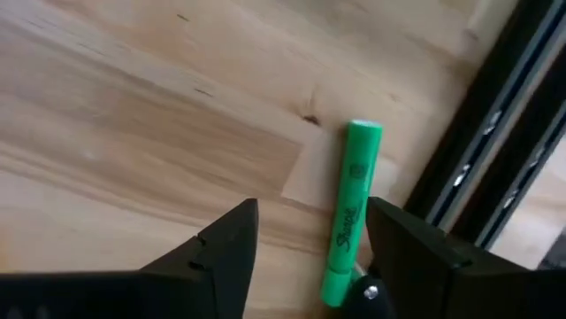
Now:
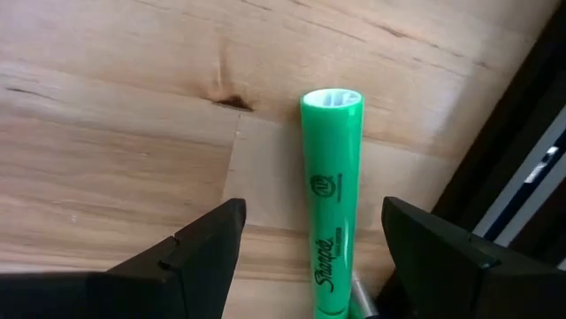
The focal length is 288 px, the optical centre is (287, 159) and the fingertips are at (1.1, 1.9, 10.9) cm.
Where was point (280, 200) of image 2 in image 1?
[321, 186]
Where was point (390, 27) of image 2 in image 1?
[393, 94]
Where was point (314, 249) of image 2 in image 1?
[341, 216]
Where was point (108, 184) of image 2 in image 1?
[225, 160]
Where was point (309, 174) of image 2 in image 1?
[348, 164]
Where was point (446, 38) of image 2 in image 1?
[416, 104]
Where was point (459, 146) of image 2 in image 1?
[420, 165]
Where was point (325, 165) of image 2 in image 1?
[361, 158]
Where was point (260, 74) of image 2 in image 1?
[329, 106]
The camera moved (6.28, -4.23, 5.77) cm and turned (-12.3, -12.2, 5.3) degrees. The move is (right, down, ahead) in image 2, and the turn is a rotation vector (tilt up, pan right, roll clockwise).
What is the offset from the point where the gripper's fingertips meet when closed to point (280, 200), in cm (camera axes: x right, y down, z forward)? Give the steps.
In image 1: (321, 186)
Lens distortion: small
Corrected for the turn = (321, 186) rotated by (12.3, 12.2, -5.3) degrees = (386, 117)
Shift in x = 386 - 280 = 106 px
Pixels from centre = 386 - 287 = 99 px
Depth = (focal length * move right - pixels from centre * move ahead) / shift = (288 * 6.28 - 99 * 5.77) / 106 = (1808.64 - 571.23) / 106 = 1237.41 / 106 = 11.7 cm
Right of the camera = (x - centre x) * depth / focal length = (280 - 287) * 11.7 / 288 = -0.3 cm
Down from the camera = (y - centre y) * depth / focal length = (200 - 159) * 11.7 / 288 = 1.7 cm
From the fingertips = (right, down, depth) - fingertips = (-0.3, 1.7, 11.7) - (1.1, 1.9, 10.9) = (-1.4, -0.2, 0.8) cm
If I closed now, would that point be between the fingertips? maybe
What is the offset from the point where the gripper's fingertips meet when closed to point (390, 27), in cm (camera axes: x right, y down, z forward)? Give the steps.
In image 1: (393, 94)
Lens distortion: small
Corrected for the turn = (393, 94) rotated by (12.3, 12.2, -5.3) degrees = (472, -3)
Shift in x = 472 - 390 = 82 px
Pixels from centre = 472 - 287 = 185 px
Depth = (focal length * move right - pixels from centre * move ahead) / shift = (288 * 6.28 - 185 * 5.77) / 82 = (1808.64 - 1067.45) / 82 = 741.19 / 82 = 9.0 cm
Right of the camera = (x - centre x) * depth / focal length = (390 - 287) * 9.0 / 288 = 3.2 cm
Down from the camera = (y - centre y) * depth / focal length = (27 - 159) * 9.0 / 288 = -4.1 cm
From the fingertips = (right, down, depth) - fingertips = (3.2, -4.1, 9.0) - (1.1, 1.9, 10.9) = (2.1, -6.0, -1.9) cm
If I closed now, would that point be between the fingertips? no
